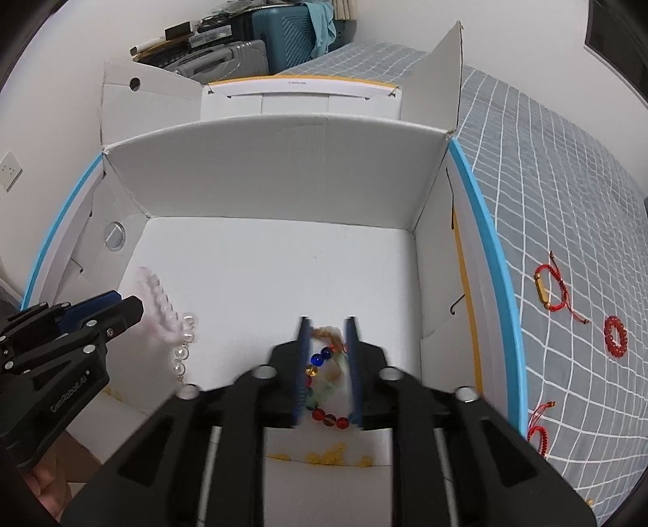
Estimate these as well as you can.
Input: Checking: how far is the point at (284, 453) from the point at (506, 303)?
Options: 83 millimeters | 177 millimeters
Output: 177 millimeters
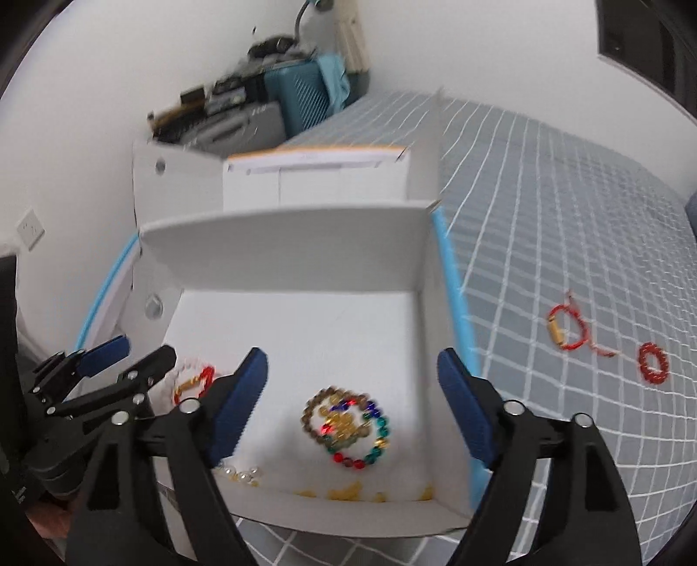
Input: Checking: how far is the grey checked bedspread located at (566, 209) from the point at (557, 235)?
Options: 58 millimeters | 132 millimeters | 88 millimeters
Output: 132 millimeters
